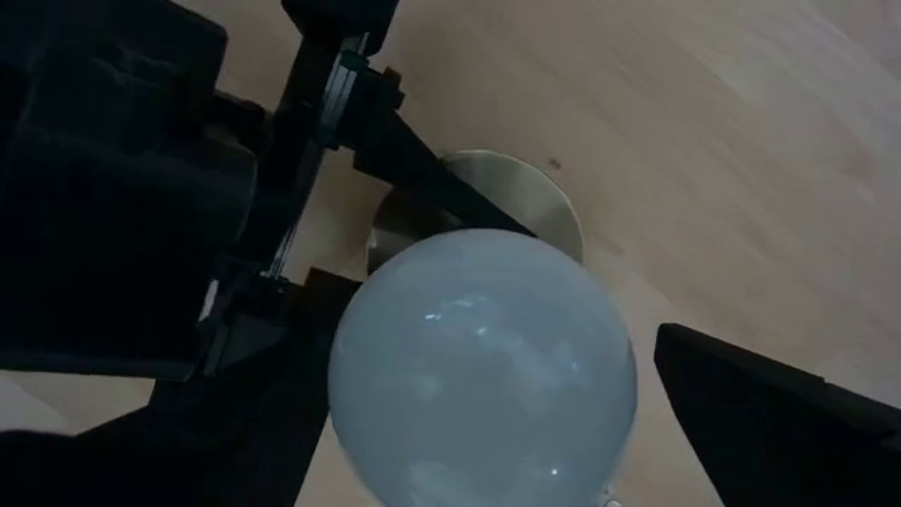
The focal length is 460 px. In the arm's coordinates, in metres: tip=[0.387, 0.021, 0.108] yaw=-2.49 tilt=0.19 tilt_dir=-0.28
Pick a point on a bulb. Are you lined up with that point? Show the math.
Bulb: at (483, 368)
Going straight down, the gripper lands at: (498, 333)
Gap right in the picture: about -0.002 m
Gap up in the picture: about 0.004 m
Picture right, in the arm's axes = (cos(yaw), sin(yaw)) = (cos(-2.49), sin(-2.49)) = (-0.795, -0.606)
Picture up, in the arm's axes = (-sin(yaw), cos(yaw)) = (0.606, -0.795)
Move = gap right * picture right + gap up * picture up = -0.002 * (-0.795, -0.606) + 0.004 * (0.606, -0.795) = (0.004, -0.002) m
New position = tip + move = (0.387, 0.021) + (0.004, -0.002) = (0.391, 0.019) m
Length of the move = sqrt(0.004^2 + (-0.002)^2) = 0.004 m
Lined up (within 0.02 m)? 0.004 < 0.02, so yes
